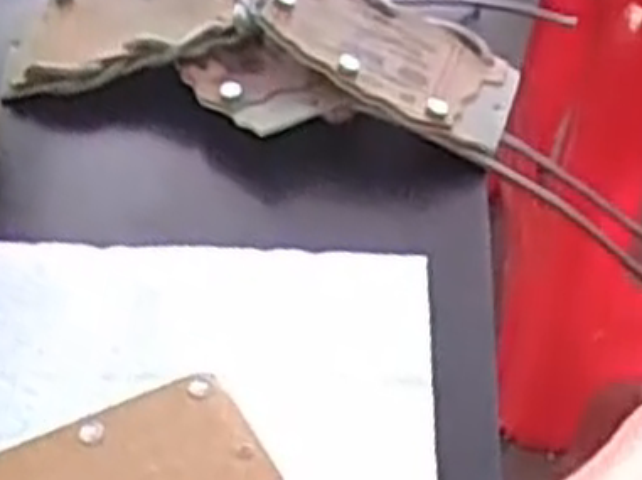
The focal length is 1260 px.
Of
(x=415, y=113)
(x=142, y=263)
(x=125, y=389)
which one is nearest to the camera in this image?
(x=125, y=389)

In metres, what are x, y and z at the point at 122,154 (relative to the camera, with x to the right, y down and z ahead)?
(-0.066, -0.029, 0.418)

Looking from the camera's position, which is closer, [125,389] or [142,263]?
[125,389]

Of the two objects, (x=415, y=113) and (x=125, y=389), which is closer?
(x=125, y=389)

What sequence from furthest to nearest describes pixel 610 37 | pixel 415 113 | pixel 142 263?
pixel 610 37, pixel 415 113, pixel 142 263

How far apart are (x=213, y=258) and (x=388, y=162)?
7.2 centimetres

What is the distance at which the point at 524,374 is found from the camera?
46.24 inches

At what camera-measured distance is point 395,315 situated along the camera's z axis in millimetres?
345

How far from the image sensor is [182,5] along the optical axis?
44.2 centimetres

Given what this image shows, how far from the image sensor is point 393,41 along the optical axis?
420mm

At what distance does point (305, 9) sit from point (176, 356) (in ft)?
0.460

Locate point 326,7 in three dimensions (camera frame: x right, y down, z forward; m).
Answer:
(0.001, -0.077, 0.424)

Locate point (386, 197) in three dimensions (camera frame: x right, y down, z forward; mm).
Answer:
(20, -13, 400)

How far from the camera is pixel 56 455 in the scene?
30.8 centimetres

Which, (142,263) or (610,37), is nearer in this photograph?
(142,263)

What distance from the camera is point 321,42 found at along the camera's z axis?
408 mm

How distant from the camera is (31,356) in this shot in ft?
1.094

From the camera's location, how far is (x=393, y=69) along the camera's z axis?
411mm

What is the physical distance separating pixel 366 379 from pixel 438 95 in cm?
11.3

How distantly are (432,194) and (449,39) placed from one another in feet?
0.200

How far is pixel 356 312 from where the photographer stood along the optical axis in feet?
1.128

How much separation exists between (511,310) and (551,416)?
143 mm

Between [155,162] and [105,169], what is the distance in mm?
17
